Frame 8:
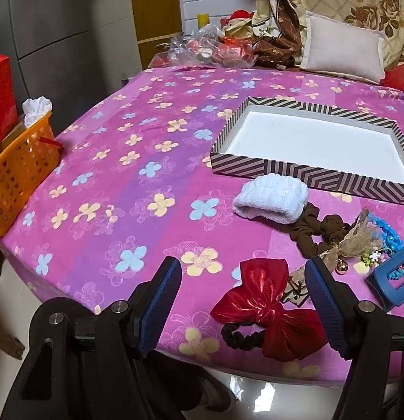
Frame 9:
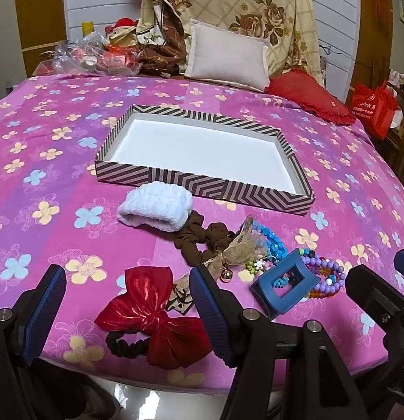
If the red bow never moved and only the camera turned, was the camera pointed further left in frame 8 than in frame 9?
Yes
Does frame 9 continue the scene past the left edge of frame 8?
No
